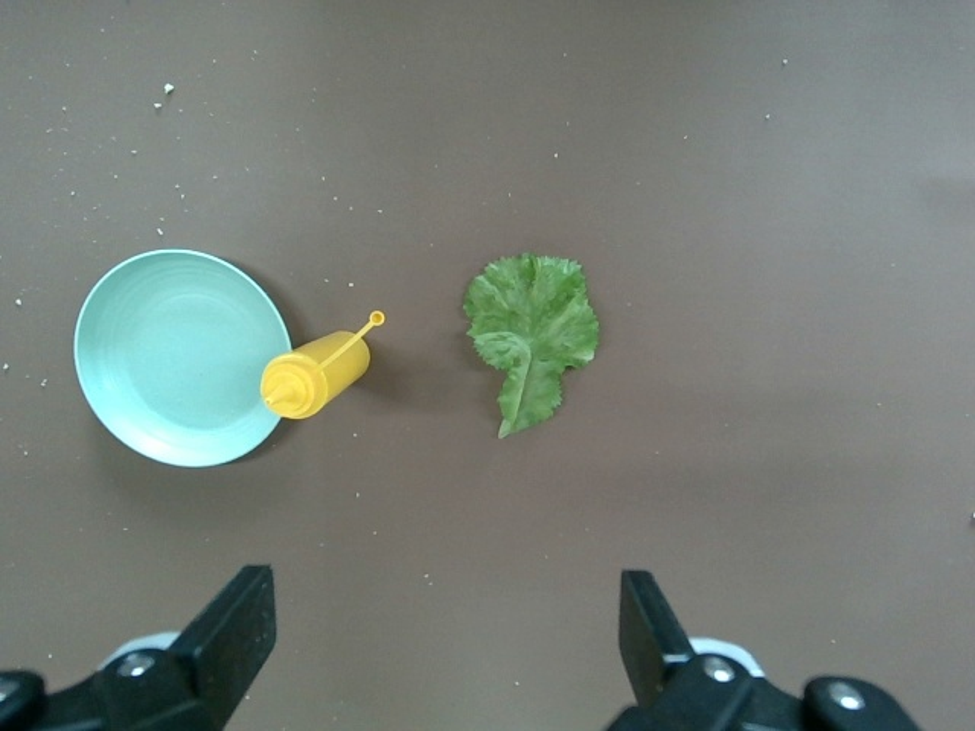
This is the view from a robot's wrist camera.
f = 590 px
(1) If someone slid the yellow plastic squeeze bottle at (302, 379) farther out on the gripper's same side, would it move left or right as seen by the camera?
Solution: Left
(2) Asked to hand over the right-hand one of the two as seen in the picture, which would you give, the lettuce leaf or the yellow plastic squeeze bottle at (302, 379)?
Solution: The lettuce leaf
